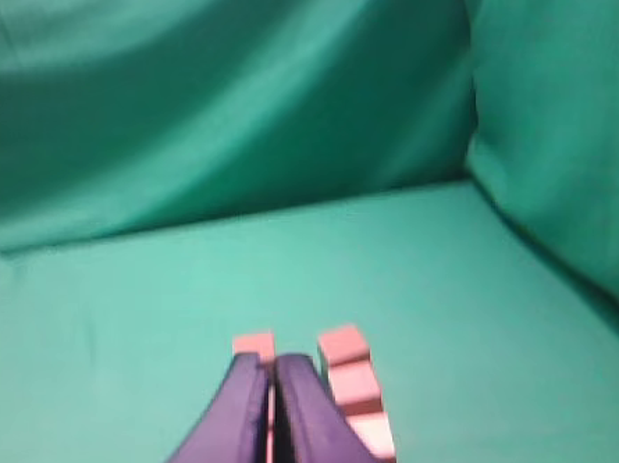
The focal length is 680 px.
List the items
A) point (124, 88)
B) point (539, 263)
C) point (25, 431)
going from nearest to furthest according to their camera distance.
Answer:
1. point (25, 431)
2. point (539, 263)
3. point (124, 88)

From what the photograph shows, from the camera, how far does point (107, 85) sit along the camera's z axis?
65.6 cm

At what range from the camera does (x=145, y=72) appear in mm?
653

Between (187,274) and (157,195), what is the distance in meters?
0.13

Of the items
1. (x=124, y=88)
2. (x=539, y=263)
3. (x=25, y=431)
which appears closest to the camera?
(x=25, y=431)

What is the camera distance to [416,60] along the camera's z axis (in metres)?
0.66

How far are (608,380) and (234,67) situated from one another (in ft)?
1.38

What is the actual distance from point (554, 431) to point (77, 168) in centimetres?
51.1

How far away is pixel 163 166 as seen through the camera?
706 millimetres

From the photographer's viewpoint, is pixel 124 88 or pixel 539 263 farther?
pixel 124 88

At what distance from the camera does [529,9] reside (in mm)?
522

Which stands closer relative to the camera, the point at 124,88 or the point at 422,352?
the point at 422,352

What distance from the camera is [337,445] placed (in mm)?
87

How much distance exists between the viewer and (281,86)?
663 mm

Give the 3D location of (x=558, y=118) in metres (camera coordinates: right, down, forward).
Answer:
(0.185, -0.084, 0.517)

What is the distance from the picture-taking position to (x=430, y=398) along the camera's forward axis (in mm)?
459

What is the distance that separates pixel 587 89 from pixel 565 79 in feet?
0.09

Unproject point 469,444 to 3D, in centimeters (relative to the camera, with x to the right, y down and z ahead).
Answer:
(9.5, 12.7, 42.6)

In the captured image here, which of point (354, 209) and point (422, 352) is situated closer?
point (422, 352)

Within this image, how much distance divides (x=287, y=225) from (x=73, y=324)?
220mm

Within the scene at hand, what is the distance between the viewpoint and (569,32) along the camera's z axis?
47.4 cm

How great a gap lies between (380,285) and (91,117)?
13.26 inches

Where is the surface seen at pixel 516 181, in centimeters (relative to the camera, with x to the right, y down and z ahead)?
(18.2, -4.5, 61.2)
